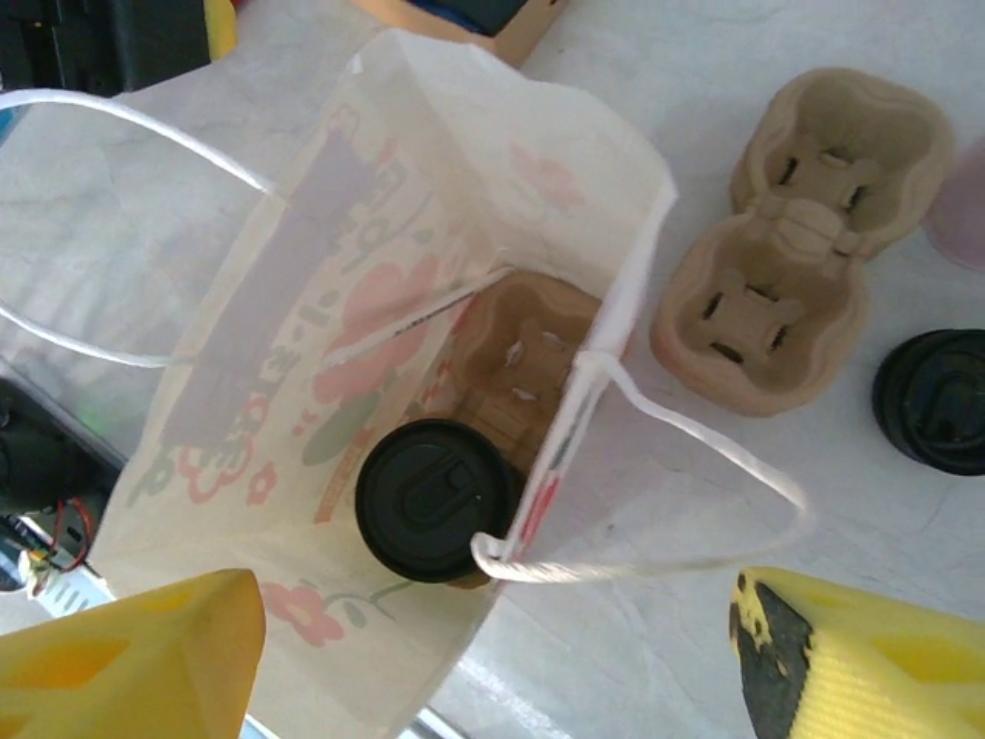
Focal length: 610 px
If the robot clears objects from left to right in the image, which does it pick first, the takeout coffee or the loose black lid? the takeout coffee
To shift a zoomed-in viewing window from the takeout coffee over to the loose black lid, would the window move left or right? right
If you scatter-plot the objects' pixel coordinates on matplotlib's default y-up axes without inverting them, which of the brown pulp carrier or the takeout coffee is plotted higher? the takeout coffee
